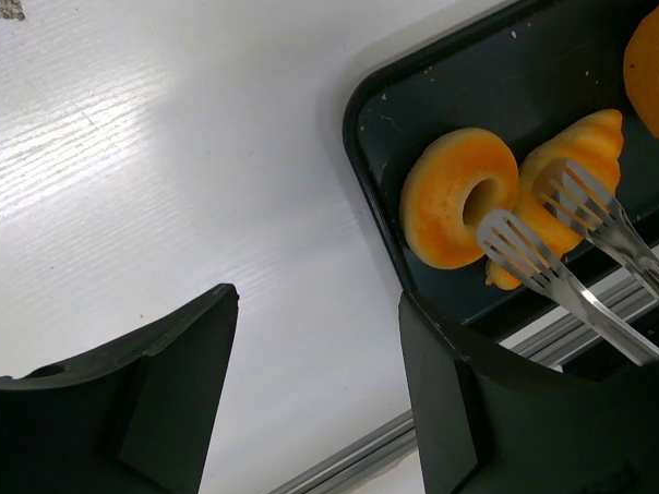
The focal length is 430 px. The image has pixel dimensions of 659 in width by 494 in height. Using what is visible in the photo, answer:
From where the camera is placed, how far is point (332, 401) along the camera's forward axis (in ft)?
1.170

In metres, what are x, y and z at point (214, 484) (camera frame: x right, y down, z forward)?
(-0.095, 0.196, 0.351)

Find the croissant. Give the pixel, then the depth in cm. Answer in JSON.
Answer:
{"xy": [595, 146], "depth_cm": 30.4}

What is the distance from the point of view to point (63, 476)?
0.206ft

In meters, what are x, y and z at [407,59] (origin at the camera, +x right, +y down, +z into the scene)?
(0.048, -0.116, 0.263)

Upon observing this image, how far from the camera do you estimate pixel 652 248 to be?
14.78 inches

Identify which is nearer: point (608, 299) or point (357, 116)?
point (357, 116)

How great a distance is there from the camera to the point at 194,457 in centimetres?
11.0

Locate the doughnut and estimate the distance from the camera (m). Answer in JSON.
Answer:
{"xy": [447, 201], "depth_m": 0.275}

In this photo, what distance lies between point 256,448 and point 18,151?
0.891ft

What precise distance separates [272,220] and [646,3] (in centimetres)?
31.8

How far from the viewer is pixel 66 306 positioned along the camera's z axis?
267 millimetres

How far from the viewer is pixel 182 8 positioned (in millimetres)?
231

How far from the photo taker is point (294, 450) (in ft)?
1.192

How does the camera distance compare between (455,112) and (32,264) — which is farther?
(455,112)

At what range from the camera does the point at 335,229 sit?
30.3 cm

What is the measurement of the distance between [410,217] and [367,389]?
0.532 feet

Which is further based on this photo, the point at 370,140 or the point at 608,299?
the point at 608,299
